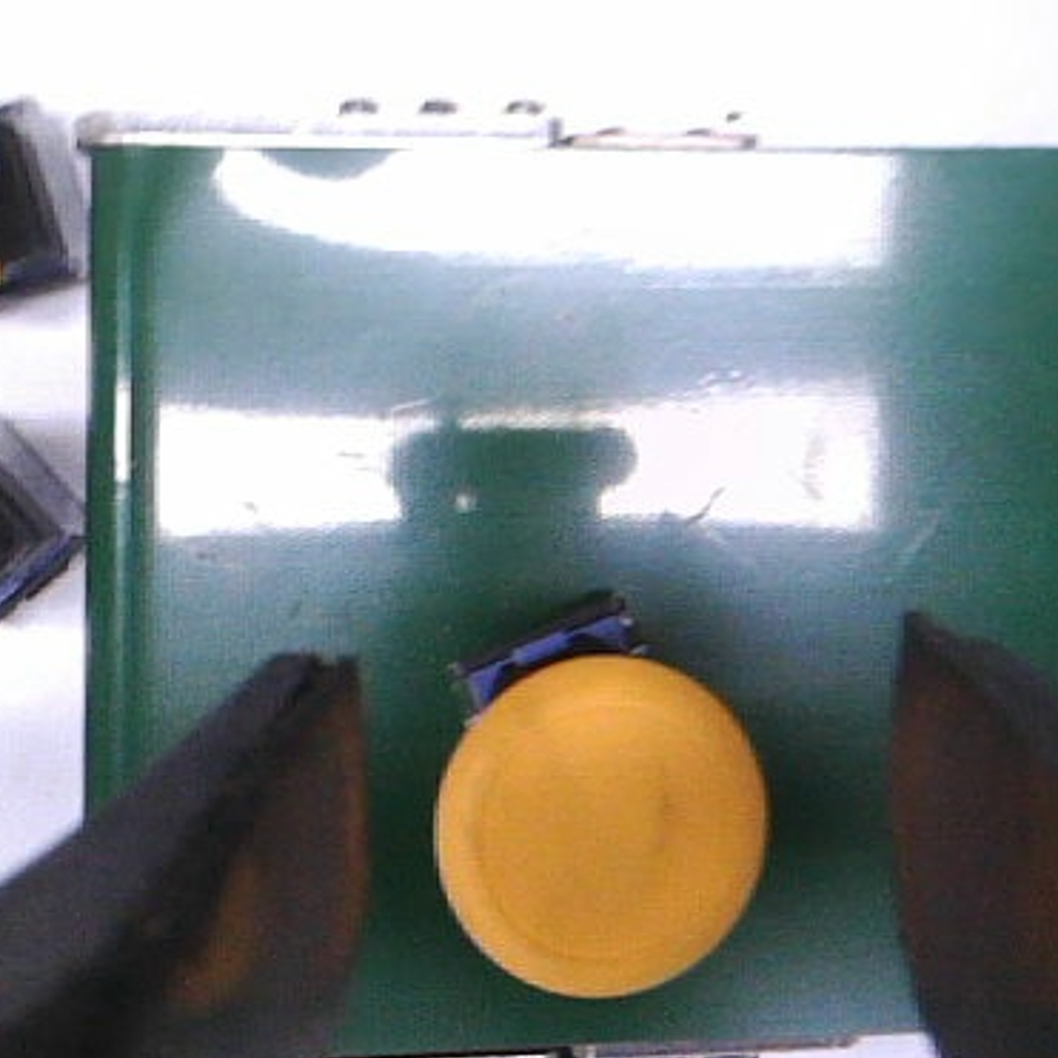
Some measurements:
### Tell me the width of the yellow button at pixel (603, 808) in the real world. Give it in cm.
Looks like 4.4 centimetres.

